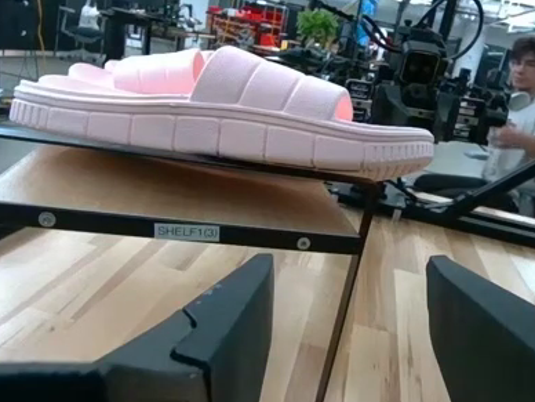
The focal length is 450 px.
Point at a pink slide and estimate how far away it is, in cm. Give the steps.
Position in the image: (219, 104)
Endpoints: (218, 155), (233, 49)
Apparent span = sqrt((233 - 218)^2 + (155 - 49)^2) = 107 px
Real span ≈ 5.7 cm
Distance from the camera = focal length * real span / apparent span = 450 * 5.7 / 107 = 24.0 cm
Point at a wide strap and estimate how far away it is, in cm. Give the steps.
Position in the image: (244, 80)
Endpoints: (202, 73), (348, 93)
Apparent span = sqrt((348 - 202)^2 + (93 - 73)^2) = 147 px
Real span ≈ 7.5 cm
Distance from the camera = focal length * real span / apparent span = 450 * 7.5 / 147 = 23.0 cm
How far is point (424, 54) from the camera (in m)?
0.551
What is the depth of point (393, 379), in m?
0.374
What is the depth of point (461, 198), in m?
0.762
